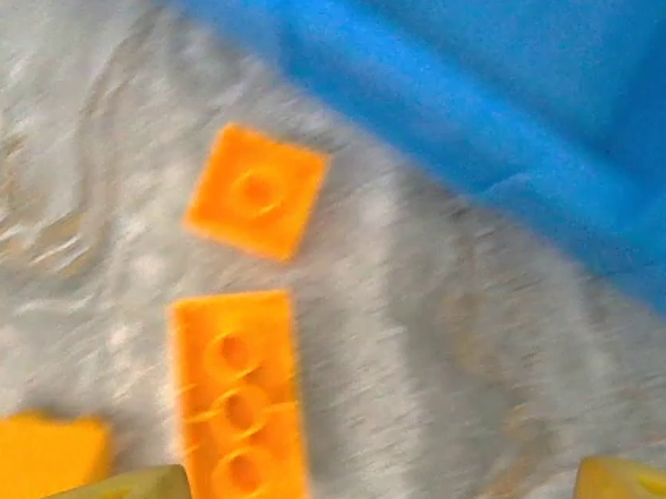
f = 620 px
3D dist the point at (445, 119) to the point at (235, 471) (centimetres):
10.8
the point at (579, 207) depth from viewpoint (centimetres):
15.2
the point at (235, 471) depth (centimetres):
16.7
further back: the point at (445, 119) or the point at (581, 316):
point at (581, 316)
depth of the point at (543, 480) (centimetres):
19.1
